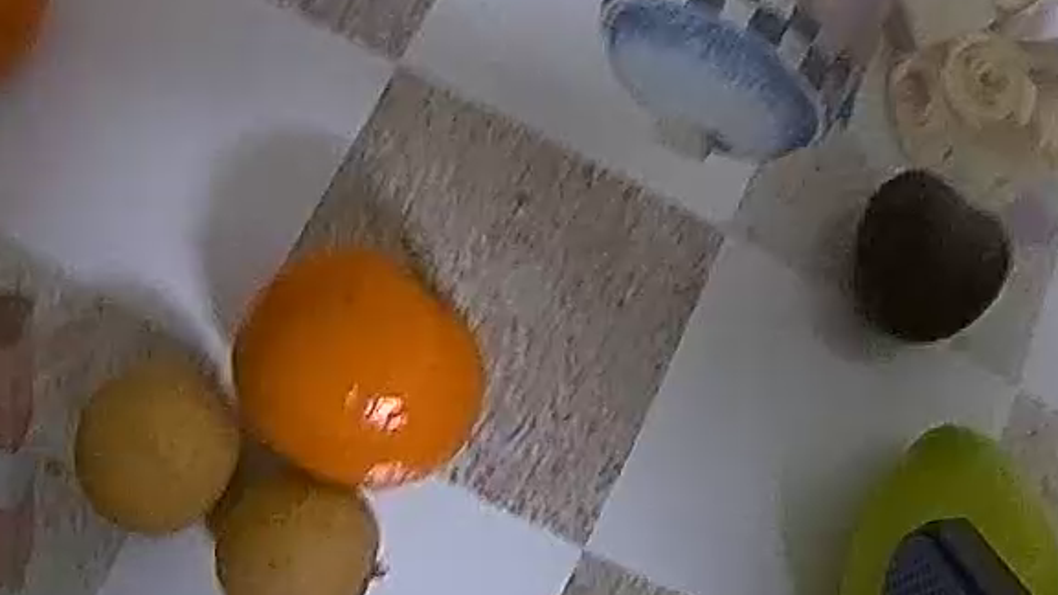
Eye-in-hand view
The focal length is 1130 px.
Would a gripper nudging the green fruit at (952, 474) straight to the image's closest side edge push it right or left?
Right.
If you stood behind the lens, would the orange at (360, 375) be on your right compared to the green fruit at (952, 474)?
No.
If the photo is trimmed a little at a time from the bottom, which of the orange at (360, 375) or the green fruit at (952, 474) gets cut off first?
The green fruit.
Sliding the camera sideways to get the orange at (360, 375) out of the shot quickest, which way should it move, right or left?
Right.
